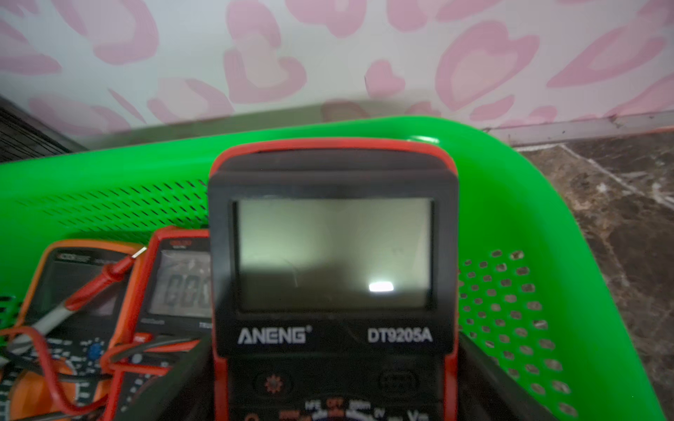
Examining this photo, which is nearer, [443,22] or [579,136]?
[443,22]

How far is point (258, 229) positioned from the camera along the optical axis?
0.07 meters

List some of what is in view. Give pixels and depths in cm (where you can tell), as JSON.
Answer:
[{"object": "red-cased multimeter", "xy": [332, 255]}, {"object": "green basket", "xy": [109, 164], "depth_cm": 13.6}]

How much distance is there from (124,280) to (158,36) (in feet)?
0.52

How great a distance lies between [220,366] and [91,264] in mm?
168

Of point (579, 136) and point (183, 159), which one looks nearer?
point (183, 159)

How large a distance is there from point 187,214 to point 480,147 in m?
0.19

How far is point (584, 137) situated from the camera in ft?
0.77

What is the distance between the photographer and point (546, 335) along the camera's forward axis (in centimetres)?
10.5

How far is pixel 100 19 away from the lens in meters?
0.15

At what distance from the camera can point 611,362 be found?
0.284 feet

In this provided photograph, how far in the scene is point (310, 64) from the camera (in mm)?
183

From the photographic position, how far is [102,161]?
137mm

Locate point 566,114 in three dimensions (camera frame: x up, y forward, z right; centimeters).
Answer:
(9.1, 23.8, 23.4)

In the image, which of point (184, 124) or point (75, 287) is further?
point (184, 124)

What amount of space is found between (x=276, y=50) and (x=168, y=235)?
145 millimetres

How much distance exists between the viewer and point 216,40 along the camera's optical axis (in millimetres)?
165

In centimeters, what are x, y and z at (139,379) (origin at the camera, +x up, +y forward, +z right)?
(-8.8, 13.2, -10.9)
